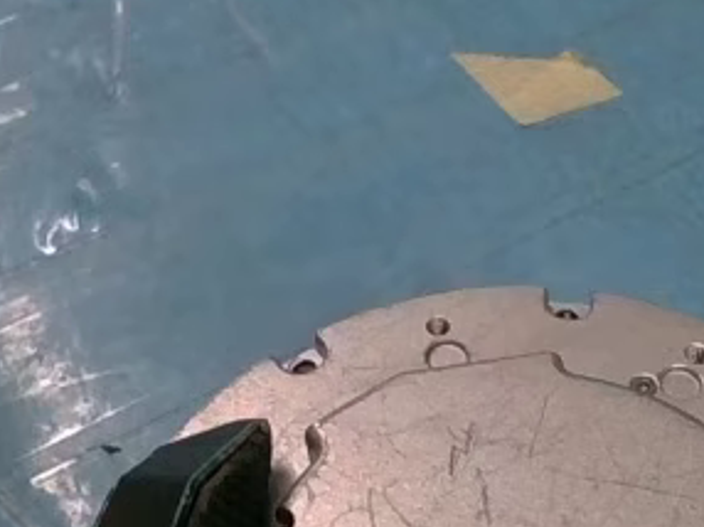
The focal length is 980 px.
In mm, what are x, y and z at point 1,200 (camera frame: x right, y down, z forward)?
(-67, -11, 189)

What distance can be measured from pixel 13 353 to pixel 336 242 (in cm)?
5.9

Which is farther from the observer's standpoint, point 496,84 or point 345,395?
point 496,84

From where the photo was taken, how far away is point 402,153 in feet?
0.634

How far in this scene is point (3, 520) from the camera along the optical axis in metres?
0.143

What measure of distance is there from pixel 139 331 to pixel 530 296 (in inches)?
2.99

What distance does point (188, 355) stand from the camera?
0.162m

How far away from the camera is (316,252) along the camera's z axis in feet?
0.580

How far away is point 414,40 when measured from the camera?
0.715 ft

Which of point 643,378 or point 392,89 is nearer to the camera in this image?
point 643,378

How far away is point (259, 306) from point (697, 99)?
0.336 feet

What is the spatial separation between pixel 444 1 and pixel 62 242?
0.342 feet

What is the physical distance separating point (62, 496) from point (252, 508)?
6.4 cm

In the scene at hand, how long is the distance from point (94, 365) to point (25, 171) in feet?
0.172

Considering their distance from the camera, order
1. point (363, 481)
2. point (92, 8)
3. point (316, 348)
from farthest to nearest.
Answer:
point (92, 8) → point (316, 348) → point (363, 481)

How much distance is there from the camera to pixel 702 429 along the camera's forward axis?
9.5 centimetres

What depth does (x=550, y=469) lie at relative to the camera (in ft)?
0.302

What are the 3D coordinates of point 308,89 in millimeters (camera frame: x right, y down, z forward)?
(-9, -36, 208)

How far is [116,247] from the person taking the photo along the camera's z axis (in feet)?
0.590

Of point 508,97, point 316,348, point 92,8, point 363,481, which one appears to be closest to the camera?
point 363,481

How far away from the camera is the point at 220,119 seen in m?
0.202

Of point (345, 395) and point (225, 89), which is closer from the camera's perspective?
point (345, 395)

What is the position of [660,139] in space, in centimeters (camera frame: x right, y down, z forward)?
(6.2, -2.5, 19.3)
